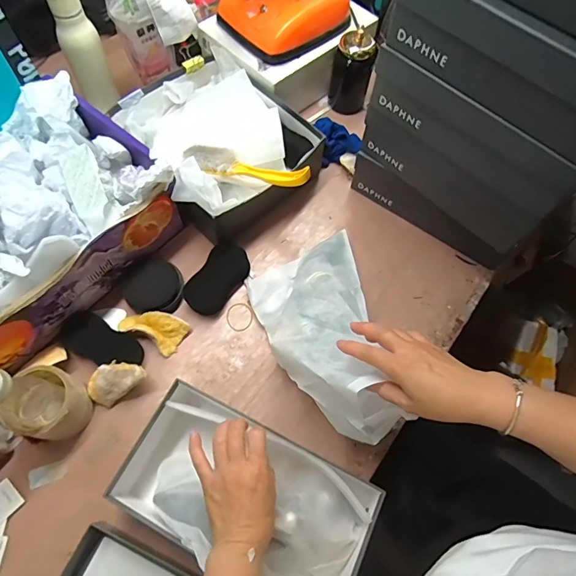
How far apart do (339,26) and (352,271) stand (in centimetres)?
49.5

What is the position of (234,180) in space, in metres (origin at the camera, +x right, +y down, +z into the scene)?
(-0.092, -0.184, 0.705)

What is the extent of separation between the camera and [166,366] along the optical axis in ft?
2.07

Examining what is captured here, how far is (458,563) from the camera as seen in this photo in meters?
0.39

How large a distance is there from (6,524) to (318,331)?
480mm

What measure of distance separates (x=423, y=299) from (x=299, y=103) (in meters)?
0.50

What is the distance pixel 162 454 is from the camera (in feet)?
1.91

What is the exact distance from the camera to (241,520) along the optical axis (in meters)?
0.41

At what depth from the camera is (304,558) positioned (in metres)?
0.48

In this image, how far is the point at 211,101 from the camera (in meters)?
0.78

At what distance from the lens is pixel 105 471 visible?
1.875ft

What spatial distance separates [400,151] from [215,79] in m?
0.41

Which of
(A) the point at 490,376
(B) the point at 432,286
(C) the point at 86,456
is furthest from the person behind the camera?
(B) the point at 432,286

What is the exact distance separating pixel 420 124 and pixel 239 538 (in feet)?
1.80

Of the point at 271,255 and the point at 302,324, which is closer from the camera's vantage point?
the point at 302,324

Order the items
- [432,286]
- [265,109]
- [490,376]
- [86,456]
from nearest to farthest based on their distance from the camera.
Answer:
1. [490,376]
2. [86,456]
3. [432,286]
4. [265,109]

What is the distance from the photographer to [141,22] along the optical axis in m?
0.70

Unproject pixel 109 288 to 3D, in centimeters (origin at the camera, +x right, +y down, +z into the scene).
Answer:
(-28.6, 0.1, 66.0)

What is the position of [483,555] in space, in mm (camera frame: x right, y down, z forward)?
(185, 253, 390)

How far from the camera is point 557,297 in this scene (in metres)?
1.18

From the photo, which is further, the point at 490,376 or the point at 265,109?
the point at 265,109

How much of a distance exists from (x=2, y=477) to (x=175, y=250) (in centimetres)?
40.3

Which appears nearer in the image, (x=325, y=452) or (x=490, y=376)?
(x=490, y=376)
